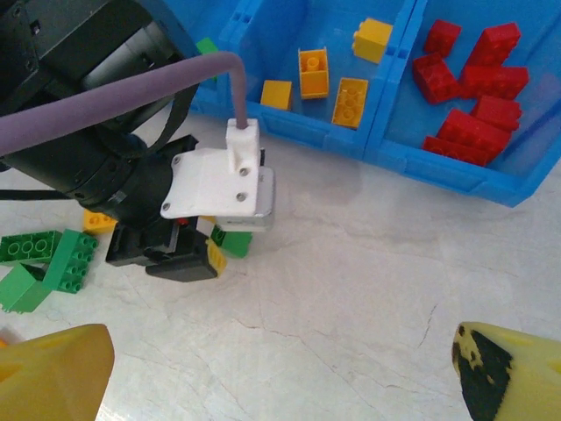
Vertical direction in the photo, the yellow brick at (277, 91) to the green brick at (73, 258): down.
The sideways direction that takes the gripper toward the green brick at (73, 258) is left.
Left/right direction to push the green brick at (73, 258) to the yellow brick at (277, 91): right.
